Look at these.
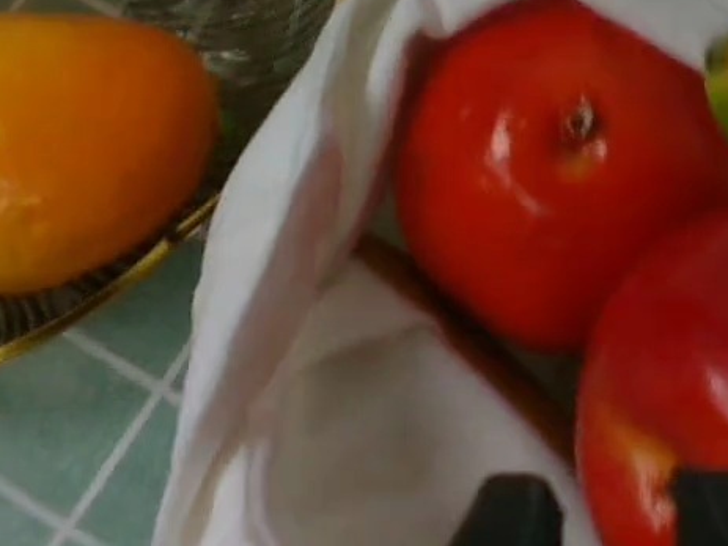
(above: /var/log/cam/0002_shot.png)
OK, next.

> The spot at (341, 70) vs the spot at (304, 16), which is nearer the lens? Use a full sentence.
Looking at the spot at (341, 70) and the spot at (304, 16), the camera sits closer to the spot at (341, 70).
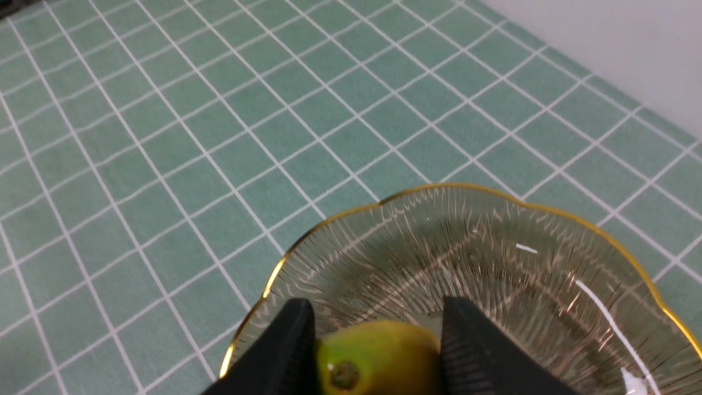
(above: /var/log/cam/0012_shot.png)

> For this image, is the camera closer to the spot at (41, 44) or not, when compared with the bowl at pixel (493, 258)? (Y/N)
N
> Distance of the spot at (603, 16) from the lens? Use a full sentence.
Looking through the camera, the spot at (603, 16) is about 34.9cm away.
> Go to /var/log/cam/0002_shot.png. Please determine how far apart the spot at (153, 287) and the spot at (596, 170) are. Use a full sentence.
The spot at (153, 287) and the spot at (596, 170) sit about 14.3cm from each other.
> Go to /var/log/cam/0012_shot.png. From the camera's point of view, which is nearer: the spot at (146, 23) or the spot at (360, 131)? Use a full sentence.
For the spot at (146, 23) versus the spot at (360, 131), closer to the camera is the spot at (360, 131).
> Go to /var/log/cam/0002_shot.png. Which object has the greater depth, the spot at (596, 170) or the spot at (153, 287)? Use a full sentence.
Of the spot at (596, 170) and the spot at (153, 287), the one with the larger depth is the spot at (153, 287).
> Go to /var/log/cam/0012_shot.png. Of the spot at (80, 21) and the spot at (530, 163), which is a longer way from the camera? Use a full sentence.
Of the pair the spot at (80, 21) and the spot at (530, 163), the one farther out is the spot at (80, 21).
